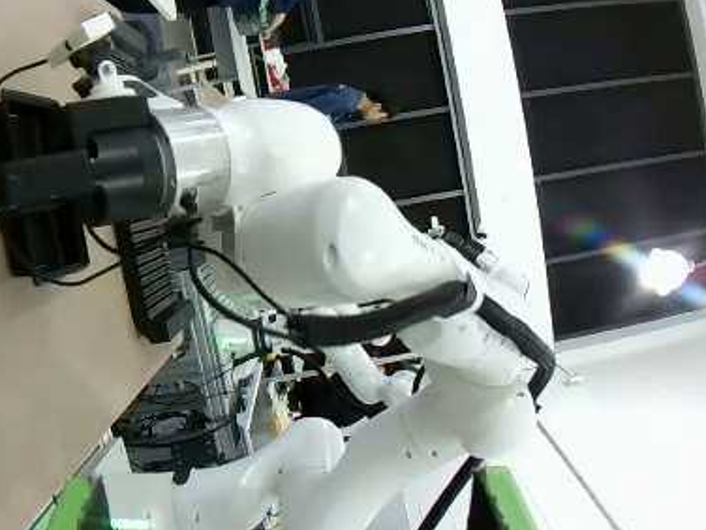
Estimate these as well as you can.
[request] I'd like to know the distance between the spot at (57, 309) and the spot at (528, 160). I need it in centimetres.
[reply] Around 507.1 centimetres
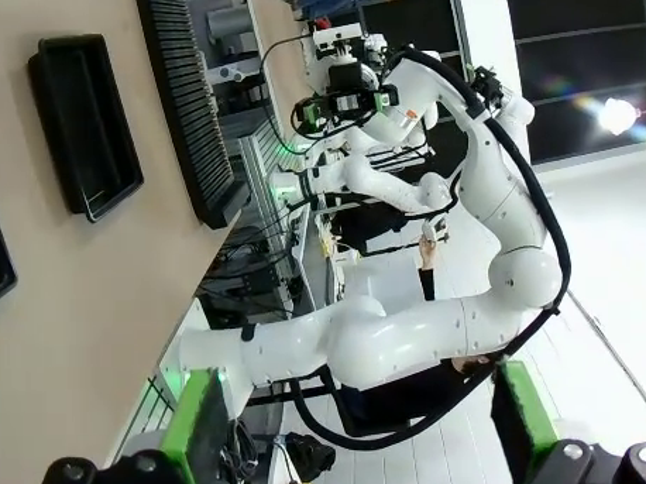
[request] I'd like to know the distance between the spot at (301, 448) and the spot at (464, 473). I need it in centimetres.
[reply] Around 101.5 centimetres
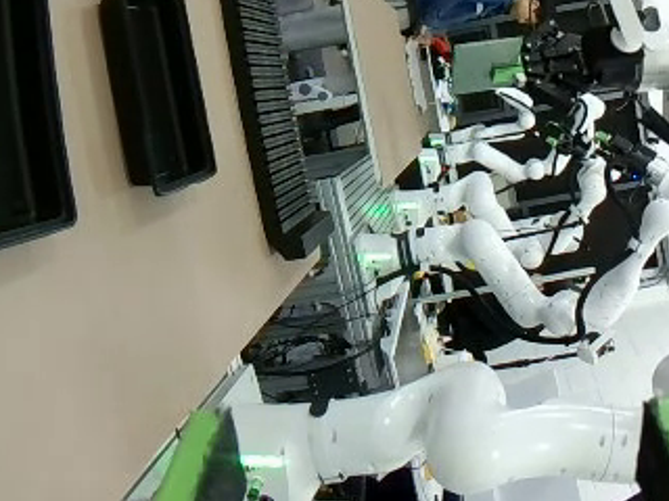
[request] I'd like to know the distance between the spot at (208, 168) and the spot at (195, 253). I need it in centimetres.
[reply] Around 8.6 centimetres
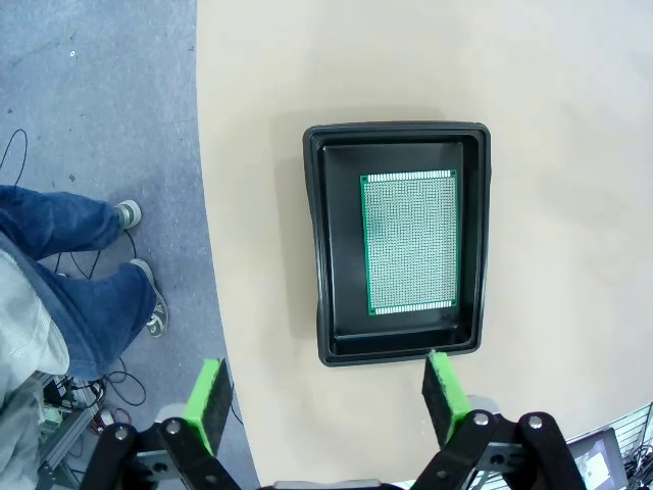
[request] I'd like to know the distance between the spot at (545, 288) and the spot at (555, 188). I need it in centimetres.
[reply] Around 9.7 centimetres
